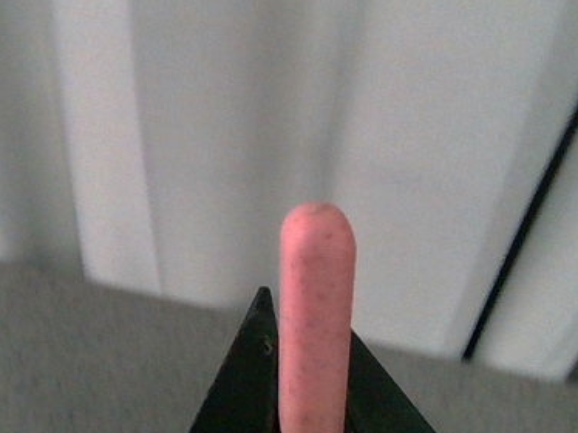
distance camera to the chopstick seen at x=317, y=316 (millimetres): 70
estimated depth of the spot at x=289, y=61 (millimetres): 374
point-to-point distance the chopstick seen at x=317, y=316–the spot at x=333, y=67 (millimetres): 329
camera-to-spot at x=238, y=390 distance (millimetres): 74
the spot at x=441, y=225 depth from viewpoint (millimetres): 401
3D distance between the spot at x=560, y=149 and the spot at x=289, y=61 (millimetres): 165
